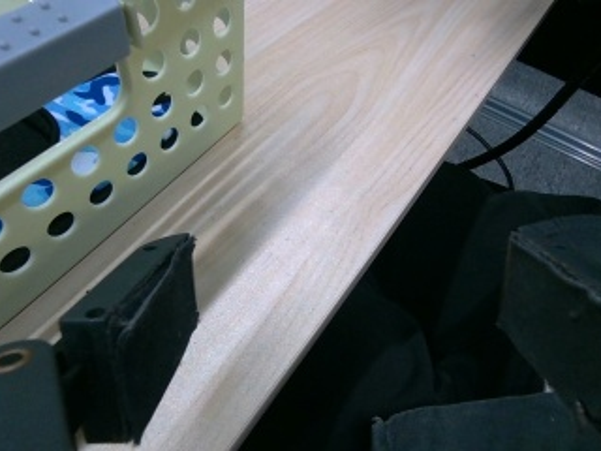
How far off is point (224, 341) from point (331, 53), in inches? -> 6.4
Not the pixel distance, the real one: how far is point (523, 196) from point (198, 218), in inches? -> 10.0
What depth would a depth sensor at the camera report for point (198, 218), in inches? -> 5.9
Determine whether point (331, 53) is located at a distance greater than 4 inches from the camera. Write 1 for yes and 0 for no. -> 1
